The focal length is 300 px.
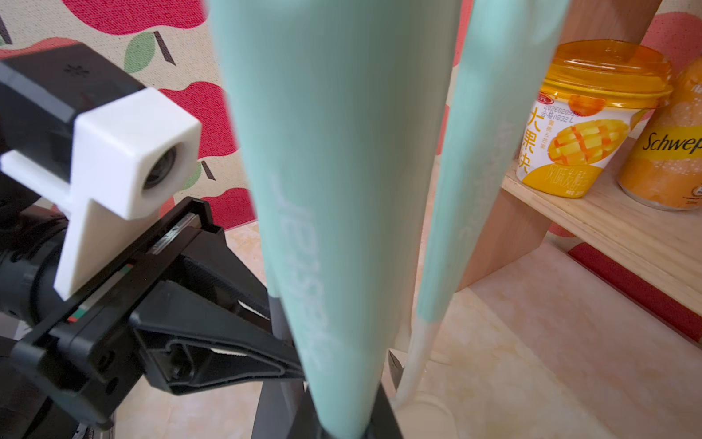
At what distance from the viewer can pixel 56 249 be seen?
13.8 cm

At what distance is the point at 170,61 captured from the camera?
1.501 feet

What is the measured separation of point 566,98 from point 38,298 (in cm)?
36.7

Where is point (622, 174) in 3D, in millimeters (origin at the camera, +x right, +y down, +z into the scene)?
(267, -41, 304)

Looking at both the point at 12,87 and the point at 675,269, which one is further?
the point at 675,269

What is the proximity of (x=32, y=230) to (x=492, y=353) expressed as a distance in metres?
0.47

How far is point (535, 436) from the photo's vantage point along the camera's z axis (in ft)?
1.12

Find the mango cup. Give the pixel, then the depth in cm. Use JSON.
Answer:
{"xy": [581, 121], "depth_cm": 25.5}

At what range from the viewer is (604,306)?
18.16 inches

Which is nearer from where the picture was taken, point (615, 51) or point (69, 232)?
point (69, 232)

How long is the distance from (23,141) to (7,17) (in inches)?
18.48

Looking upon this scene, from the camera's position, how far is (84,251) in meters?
0.11

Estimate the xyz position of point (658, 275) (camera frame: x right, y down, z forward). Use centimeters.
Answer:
(23.5, 4.0, 23.7)

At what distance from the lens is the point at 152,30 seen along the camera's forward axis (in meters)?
0.43

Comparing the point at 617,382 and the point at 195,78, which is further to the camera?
the point at 195,78

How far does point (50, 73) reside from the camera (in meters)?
0.09

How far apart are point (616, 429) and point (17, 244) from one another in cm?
54.3

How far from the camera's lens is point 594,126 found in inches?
9.95
